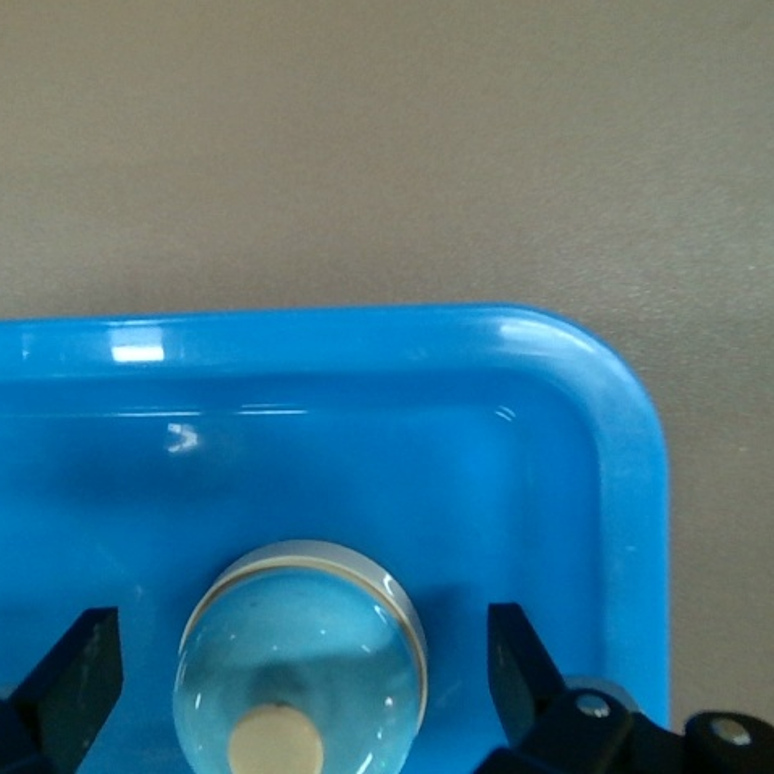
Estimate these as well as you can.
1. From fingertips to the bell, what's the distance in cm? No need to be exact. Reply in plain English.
The bell is 3 centimeters away.
